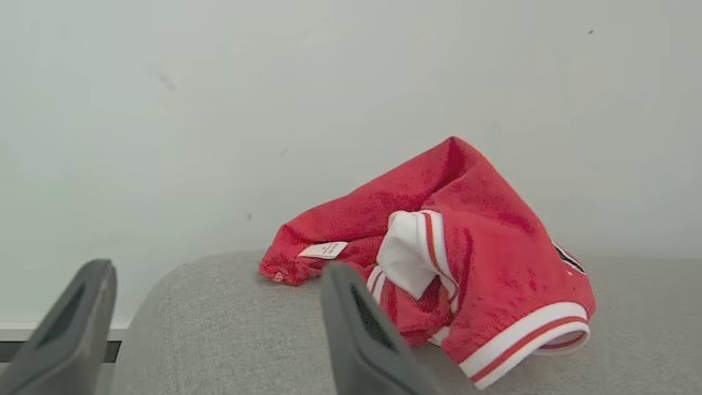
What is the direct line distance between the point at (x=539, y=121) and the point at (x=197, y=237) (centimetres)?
48.1

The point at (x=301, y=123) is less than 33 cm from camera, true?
no

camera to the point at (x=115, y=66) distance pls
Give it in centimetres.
55.3

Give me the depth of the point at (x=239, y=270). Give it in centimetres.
41.1

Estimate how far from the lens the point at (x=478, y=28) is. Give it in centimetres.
69.0

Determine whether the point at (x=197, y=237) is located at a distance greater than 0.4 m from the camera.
yes

